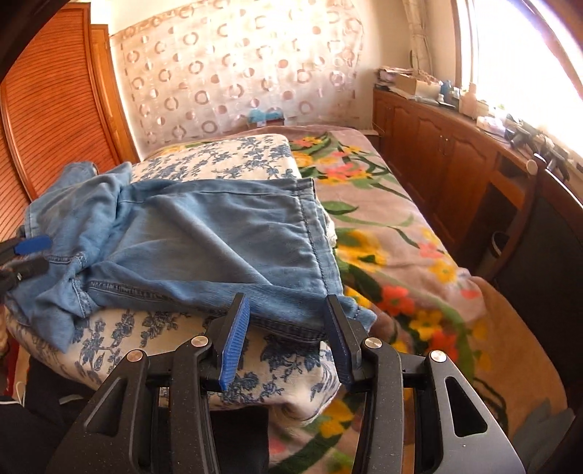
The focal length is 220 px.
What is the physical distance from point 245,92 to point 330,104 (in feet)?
2.564

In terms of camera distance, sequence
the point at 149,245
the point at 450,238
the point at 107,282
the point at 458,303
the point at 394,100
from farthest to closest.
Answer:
the point at 394,100 → the point at 450,238 → the point at 458,303 → the point at 149,245 → the point at 107,282

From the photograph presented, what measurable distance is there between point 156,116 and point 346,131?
182.3 cm

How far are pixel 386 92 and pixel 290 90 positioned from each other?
84.3 centimetres

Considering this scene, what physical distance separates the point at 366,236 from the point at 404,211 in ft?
0.683

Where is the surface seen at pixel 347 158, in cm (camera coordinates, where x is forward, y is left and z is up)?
(95.3, -28.2, 38.6)

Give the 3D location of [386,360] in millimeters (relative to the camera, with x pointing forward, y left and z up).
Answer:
(65, -35, -41)

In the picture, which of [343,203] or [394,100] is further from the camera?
[394,100]

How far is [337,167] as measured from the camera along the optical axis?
0.887 meters

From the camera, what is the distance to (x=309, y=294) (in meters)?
0.130

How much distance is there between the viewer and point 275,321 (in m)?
0.125

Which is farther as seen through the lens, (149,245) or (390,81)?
(390,81)

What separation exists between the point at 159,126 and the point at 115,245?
2.240m

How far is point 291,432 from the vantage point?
0.857 ft

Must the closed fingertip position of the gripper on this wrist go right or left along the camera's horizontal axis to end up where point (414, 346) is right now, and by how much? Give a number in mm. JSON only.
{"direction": "right", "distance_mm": 246}

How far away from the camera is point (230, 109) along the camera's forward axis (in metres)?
1.779

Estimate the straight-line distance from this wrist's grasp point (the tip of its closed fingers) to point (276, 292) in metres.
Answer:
0.011

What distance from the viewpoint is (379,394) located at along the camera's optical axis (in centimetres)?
5.1

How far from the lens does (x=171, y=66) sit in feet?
4.523

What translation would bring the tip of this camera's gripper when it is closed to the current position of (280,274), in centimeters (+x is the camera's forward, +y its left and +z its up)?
(3.7, 0.5, 1.3)

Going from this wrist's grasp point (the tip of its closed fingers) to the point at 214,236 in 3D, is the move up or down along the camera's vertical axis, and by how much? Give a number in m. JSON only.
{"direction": "up", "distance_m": 0.041}

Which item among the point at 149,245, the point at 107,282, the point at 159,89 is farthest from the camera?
the point at 159,89

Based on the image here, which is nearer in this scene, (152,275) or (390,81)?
(152,275)

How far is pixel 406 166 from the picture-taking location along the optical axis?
1439 mm

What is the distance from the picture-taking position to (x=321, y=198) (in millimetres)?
723

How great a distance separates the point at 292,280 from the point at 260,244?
47mm

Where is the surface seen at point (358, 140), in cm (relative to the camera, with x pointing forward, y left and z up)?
(112.0, -40.7, 56.7)
